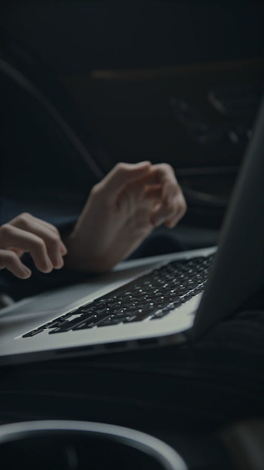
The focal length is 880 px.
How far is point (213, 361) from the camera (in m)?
0.583
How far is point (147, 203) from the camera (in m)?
1.104
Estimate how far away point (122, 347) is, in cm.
60.0
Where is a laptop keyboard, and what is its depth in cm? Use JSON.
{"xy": [138, 297], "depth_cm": 76.6}
